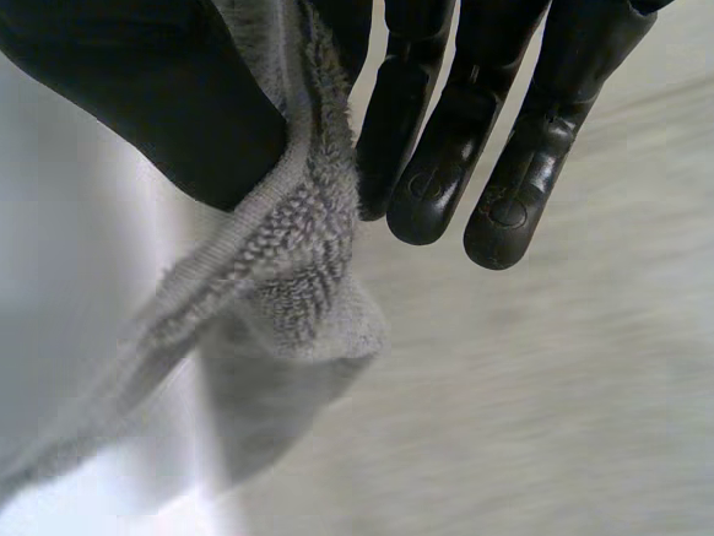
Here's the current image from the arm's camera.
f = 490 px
(1) From the camera, how far is point 557,530?
1) 0.54 m
2) 1.02 m
3) 0.15 m
4) 0.28 m
Solution: 1
(2) Find the distance between point 577,526 and the camera.
1) 0.53 m
2) 0.76 m
Solution: 1
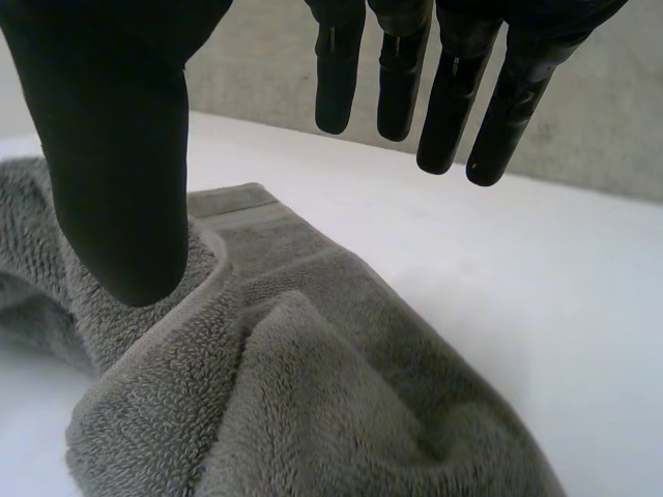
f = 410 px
(3) From the camera, how far is point 314,82?
1) 0.75 m
2) 2.66 m
3) 1.41 m
Solution: 1
(4) Find the distance between point 231,76 and the camera.
1) 0.42 m
2) 0.84 m
Solution: 2
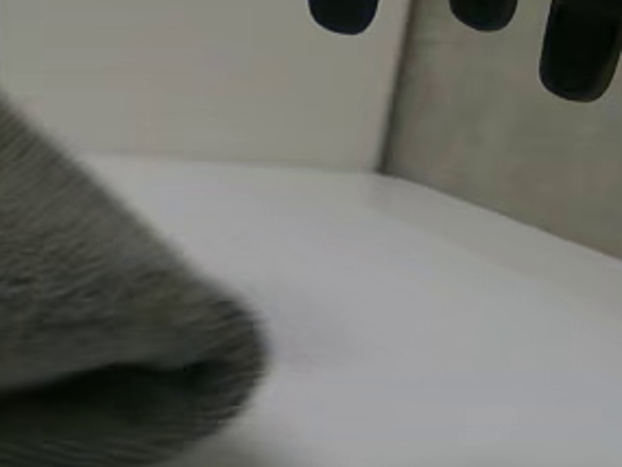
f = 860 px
(5) From the camera, how far is point 524,337?
1) 0.75 m
2) 1.29 m
3) 2.22 m
4) 0.44 m
Solution: 4
(6) Find the distance between point 551,204 and the camera.
1) 1.30 m
2) 3.96 m
3) 0.74 m
4) 2.27 m
Solution: 3
